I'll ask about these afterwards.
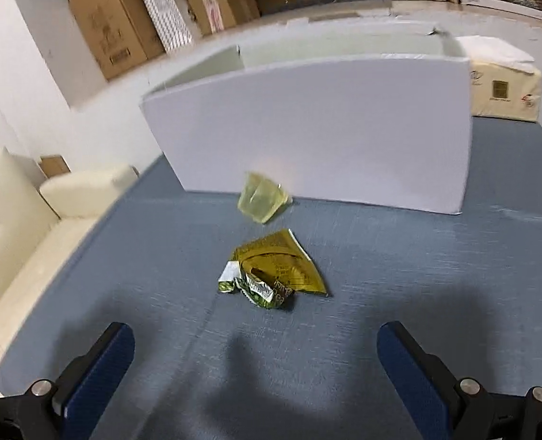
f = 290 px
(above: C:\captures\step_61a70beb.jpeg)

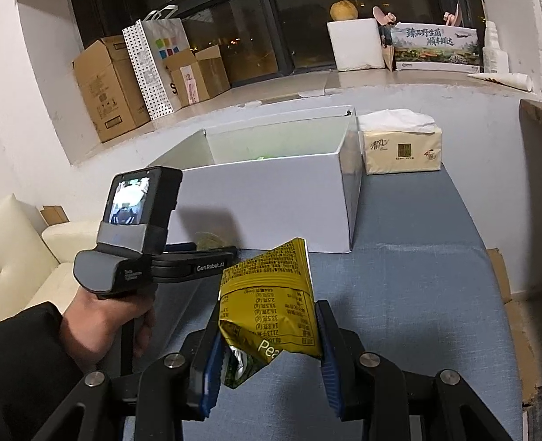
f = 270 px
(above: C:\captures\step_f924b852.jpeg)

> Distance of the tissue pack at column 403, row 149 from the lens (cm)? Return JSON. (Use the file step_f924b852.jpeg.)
{"value_cm": 39.0}
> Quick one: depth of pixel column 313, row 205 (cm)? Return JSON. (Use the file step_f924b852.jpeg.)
{"value_cm": 27.2}
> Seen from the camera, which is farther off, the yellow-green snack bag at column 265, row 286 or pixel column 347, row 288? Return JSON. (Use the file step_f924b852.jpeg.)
{"value": "pixel column 347, row 288"}
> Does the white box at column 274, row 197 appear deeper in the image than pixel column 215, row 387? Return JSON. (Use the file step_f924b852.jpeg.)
{"value": true}
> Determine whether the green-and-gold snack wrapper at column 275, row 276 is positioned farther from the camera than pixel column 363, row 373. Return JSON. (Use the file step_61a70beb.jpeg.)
{"value": true}
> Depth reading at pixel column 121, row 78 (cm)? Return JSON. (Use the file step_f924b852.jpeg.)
{"value_cm": 77.3}
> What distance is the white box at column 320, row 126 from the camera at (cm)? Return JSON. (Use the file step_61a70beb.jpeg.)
{"value_cm": 19.7}
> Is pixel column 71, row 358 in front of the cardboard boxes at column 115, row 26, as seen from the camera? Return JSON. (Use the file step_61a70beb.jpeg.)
{"value": true}
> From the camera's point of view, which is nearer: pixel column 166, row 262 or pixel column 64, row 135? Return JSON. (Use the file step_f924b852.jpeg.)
{"value": "pixel column 166, row 262"}
